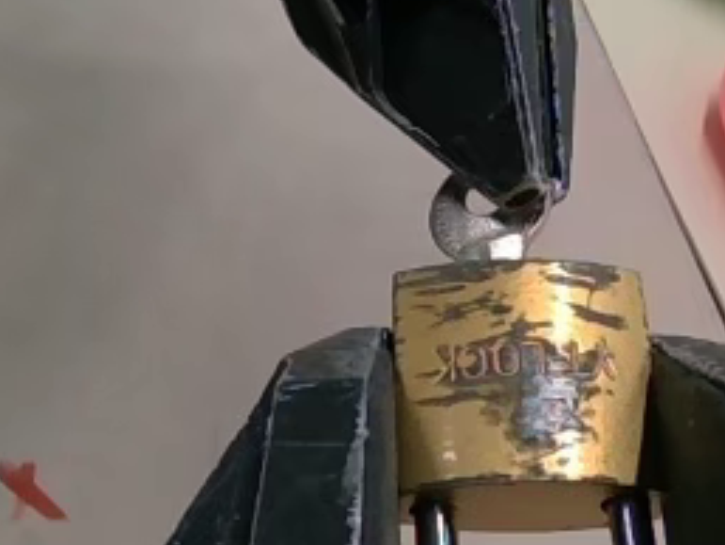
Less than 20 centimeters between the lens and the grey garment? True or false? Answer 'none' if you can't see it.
none
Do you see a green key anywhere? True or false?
false
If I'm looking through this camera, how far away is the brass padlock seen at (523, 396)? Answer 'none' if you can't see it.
9.6 centimeters
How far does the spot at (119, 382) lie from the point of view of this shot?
24.2 centimeters
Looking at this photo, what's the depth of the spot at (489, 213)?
11.7 centimeters
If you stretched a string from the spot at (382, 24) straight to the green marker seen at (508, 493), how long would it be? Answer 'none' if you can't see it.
none
